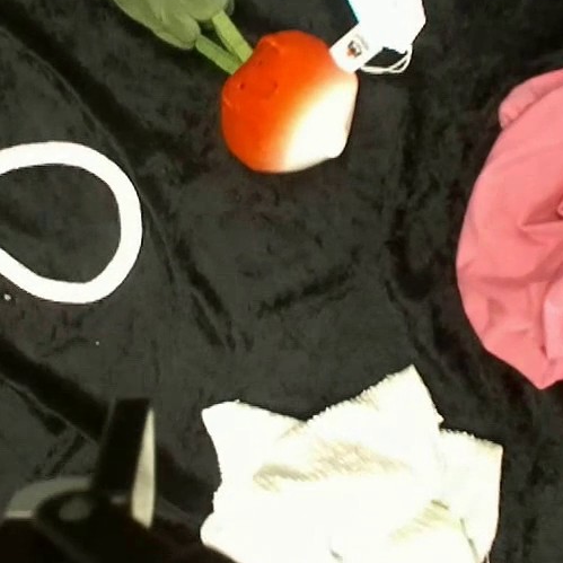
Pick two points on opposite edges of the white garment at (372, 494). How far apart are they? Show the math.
Real span ≈ 18.8 cm
Edge pixels: (213, 506), (499, 485)
Apparent span = √((499 − 213)² + (506 − 485)²) = 287 px
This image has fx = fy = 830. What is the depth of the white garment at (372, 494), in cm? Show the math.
Distance = focal length × real span / apparent span = 830 × 18.8 / 287 = 54.4 cm
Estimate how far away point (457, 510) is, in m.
0.540
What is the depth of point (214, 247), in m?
0.556
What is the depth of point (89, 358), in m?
0.591
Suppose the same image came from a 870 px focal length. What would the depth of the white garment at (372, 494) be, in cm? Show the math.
Distance = focal length × real span / apparent span = 870 × 18.8 / 287 = 57.0 cm
